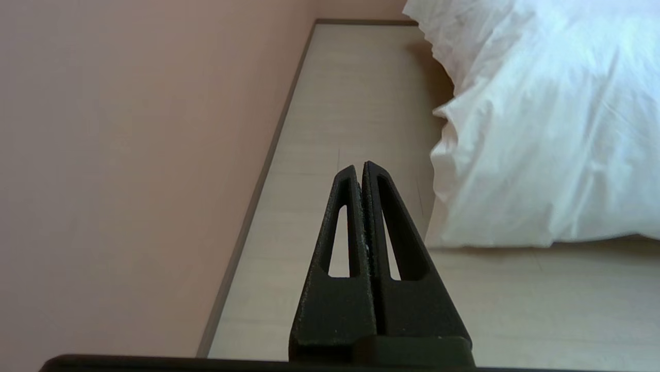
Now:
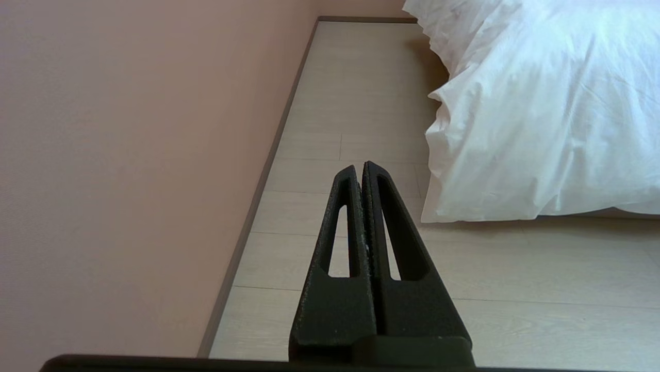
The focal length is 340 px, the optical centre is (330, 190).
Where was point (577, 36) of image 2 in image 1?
[599, 49]
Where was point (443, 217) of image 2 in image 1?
[448, 241]
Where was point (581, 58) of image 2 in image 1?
[604, 74]
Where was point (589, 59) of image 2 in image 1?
[612, 75]
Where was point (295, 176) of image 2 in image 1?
[290, 192]
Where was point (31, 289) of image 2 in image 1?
out of view
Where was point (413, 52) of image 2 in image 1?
[414, 56]
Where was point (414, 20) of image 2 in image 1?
[415, 24]
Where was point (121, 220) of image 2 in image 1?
[74, 281]
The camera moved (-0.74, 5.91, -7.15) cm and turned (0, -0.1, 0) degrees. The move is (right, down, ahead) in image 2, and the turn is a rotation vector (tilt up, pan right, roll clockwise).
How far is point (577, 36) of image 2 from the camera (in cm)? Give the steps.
In image 1: (599, 49)
Lens distortion: small
Without the rotation = (599, 49) rotated by (0, 0.1, 0) degrees = (600, 49)
Shift in x = 600 − 577 = 23 px
Pixels from centre = 600 − 330 = 270 px
Depth = (focal length × move right − pixels from centre × move ahead) / shift = (340 × (-0.74) − 270 × (-7.15)) / 23 = (-251.6 − (-1930.5)) / 23 = 1678.9 / 23 = 73.0 cm
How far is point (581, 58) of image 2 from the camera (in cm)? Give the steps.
In image 1: (604, 74)
Lens distortion: small
Without the rotation = (604, 74) rotated by (0, 0.1, 0) degrees = (605, 74)
Shift in x = 605 − 581 = 24 px
Pixels from centre = 605 − 330 = 275 px
Depth = (focal length × move right − pixels from centre × move ahead) / shift = (340 × (-0.74) − 275 × (-7.15)) / 24 = (-251.6 − (-1966.25)) / 24 = 1714.65 / 24 = 71.4 cm
